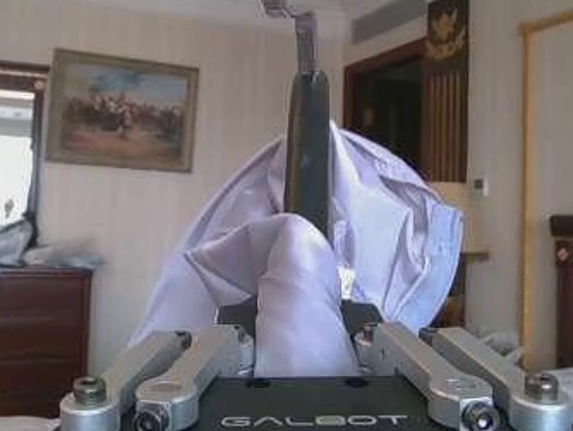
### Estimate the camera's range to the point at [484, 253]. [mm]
Along the camera's viewing axis, the point at [484, 253] is 2913 mm out.

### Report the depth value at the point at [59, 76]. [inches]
The depth of the point at [59, 76] is 140 in.

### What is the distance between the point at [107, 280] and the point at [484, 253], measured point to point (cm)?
A straight line from the point at [107, 280] to the point at [484, 253] would be 199 cm long.

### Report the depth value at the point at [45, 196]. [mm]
The point at [45, 196] lies at roughly 3552 mm from the camera.

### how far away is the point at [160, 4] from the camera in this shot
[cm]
The depth of the point at [160, 4] is 380 cm.

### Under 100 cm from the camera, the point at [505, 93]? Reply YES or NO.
NO

